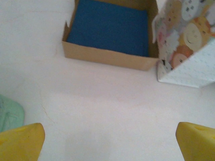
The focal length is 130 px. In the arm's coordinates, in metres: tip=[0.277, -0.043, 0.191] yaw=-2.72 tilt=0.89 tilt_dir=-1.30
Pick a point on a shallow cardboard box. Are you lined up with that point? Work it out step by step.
Shallow cardboard box: at (107, 55)
Spot straight below the gripper: (93, 136)
Error right in the picture ≈ 0.022 m
Error up in the picture ≈ 0.157 m
Picture right, in the arm's axes = (cos(yaw), sin(yaw)) = (cos(-2.72), sin(-2.72)) = (-0.912, -0.409)
Picture up, in the arm's axes = (-sin(yaw), cos(yaw)) = (0.409, -0.912)
Move = error right × picture right + error up × picture up = 0.022 × (-0.912, -0.409) + 0.157 × (0.409, -0.912) = (0.044, -0.152) m
Target = tip + move = (0.277, -0.043) + (0.044, -0.152) = (0.321, -0.195) m
Length of the move = √(0.044² + (-0.152)²) = 0.158 m
Lined up (within 0.02 m)? 0.158 ≥ 0.02, so no
